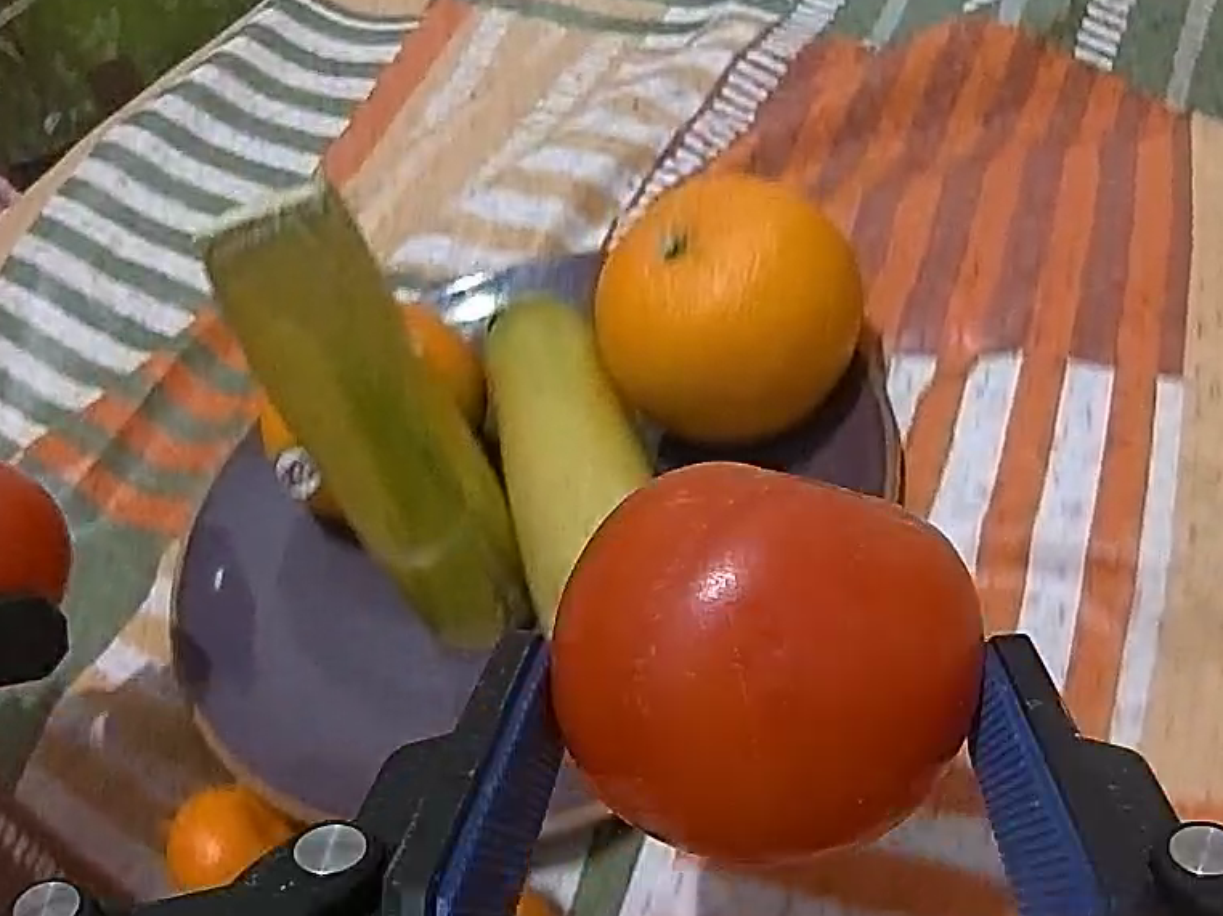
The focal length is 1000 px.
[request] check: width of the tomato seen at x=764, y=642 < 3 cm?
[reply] No.
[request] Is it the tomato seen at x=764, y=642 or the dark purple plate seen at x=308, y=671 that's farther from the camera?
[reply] The dark purple plate.
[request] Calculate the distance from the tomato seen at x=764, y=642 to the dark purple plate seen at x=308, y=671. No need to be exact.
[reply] Roughly 17 cm.
